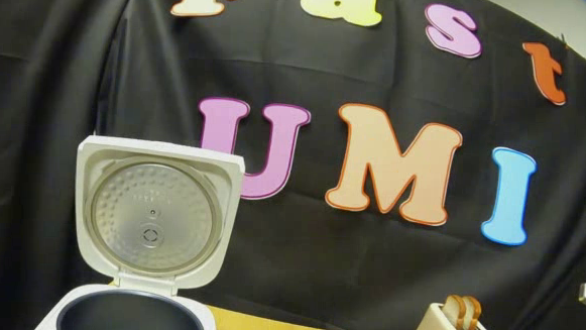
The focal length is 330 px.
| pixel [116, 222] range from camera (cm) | 39.3 |
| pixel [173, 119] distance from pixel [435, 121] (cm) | 69.5 |
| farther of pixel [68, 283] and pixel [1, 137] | pixel [68, 283] |
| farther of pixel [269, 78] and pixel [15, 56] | pixel [269, 78] |
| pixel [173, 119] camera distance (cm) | 83.5 |
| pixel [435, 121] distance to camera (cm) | 79.2 |
